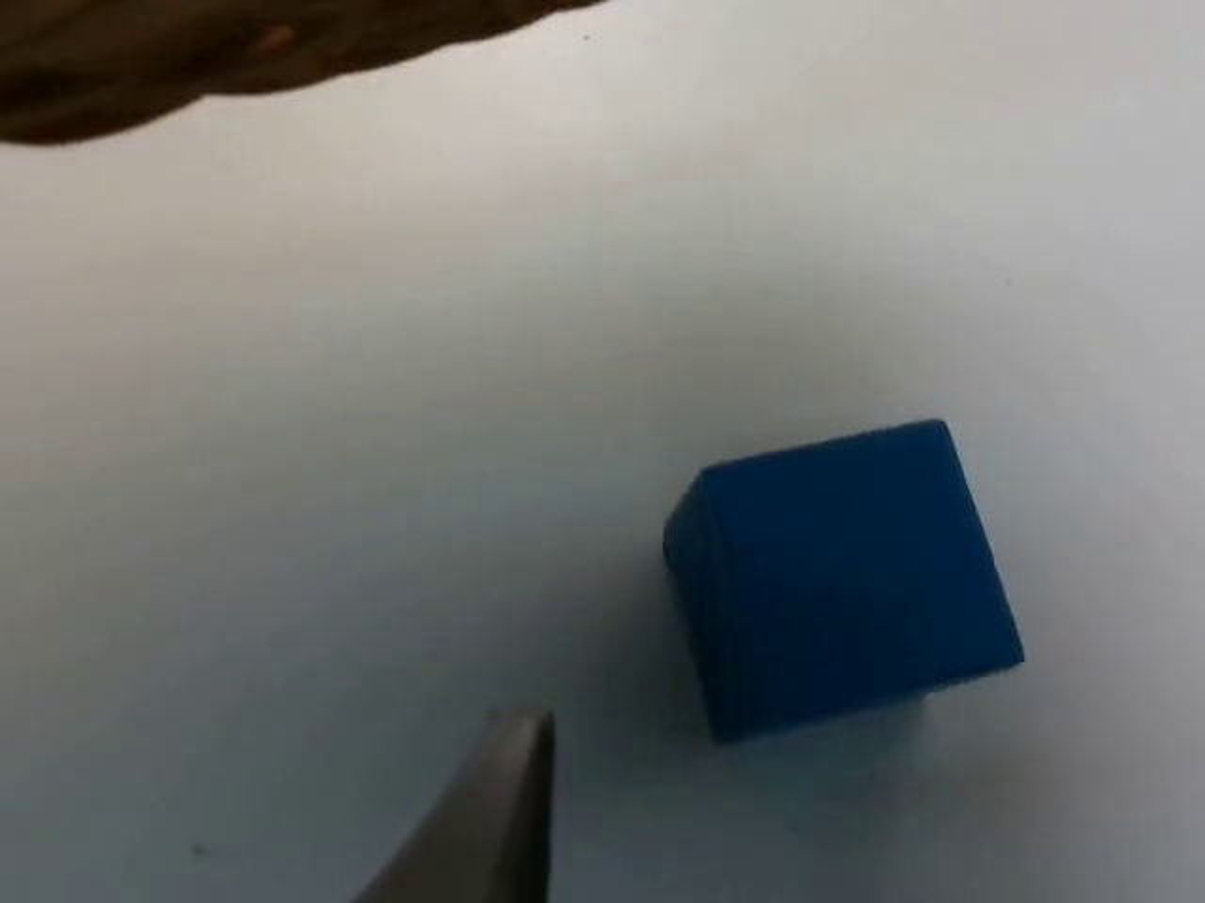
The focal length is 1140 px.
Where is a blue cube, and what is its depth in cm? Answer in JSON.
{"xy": [838, 584], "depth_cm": 20.3}
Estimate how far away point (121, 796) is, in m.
0.232
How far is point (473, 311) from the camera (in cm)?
27.5
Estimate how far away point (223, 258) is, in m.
0.271
